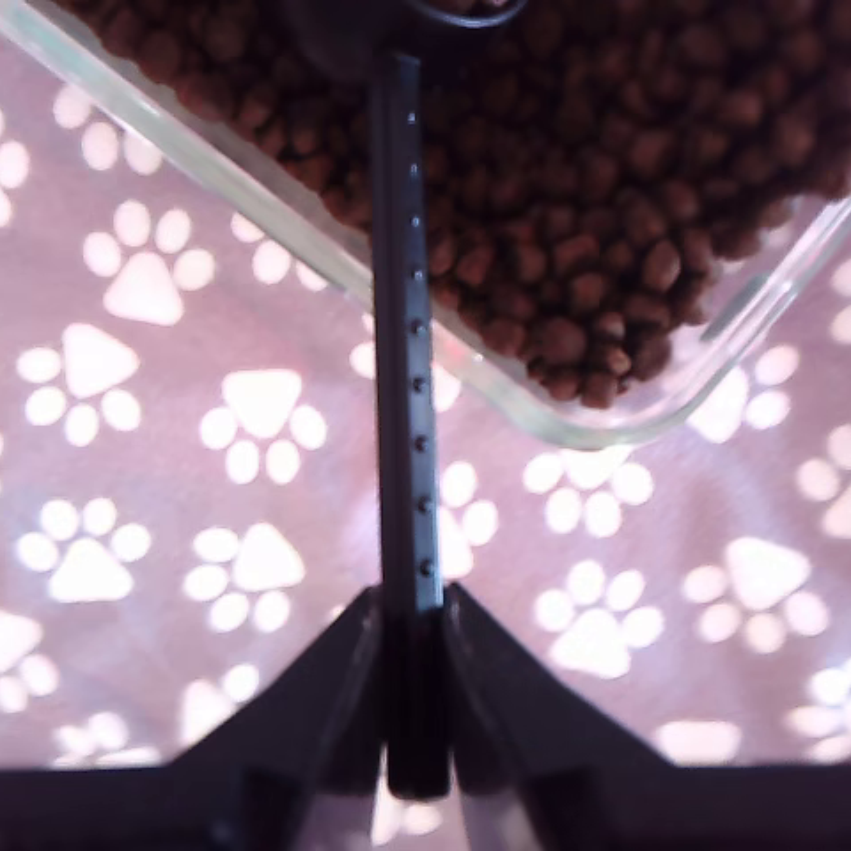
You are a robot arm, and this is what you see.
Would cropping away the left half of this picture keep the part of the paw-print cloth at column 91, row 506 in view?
no
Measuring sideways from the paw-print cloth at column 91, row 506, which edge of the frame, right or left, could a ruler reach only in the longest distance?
right
